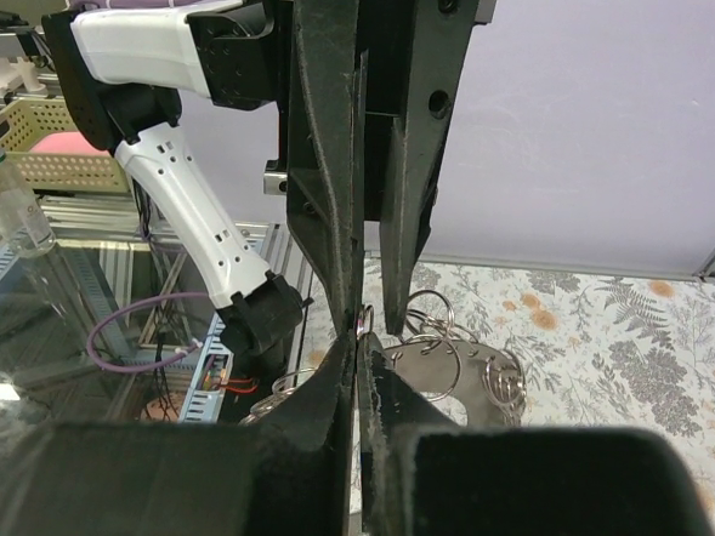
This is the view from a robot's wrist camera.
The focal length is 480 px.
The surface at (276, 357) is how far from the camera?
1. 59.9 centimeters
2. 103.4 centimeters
1. 59.9 centimeters
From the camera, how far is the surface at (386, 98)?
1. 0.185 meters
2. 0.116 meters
1. 0.185 meters
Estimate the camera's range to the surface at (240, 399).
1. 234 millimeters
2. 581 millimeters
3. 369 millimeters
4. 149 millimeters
2. 581 millimeters
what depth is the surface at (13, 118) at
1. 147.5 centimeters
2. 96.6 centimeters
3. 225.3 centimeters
2. 96.6 centimeters
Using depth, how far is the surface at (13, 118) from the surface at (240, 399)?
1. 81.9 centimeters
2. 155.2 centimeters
1. 81.9 centimeters
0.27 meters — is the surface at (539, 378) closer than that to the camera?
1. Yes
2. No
2. No
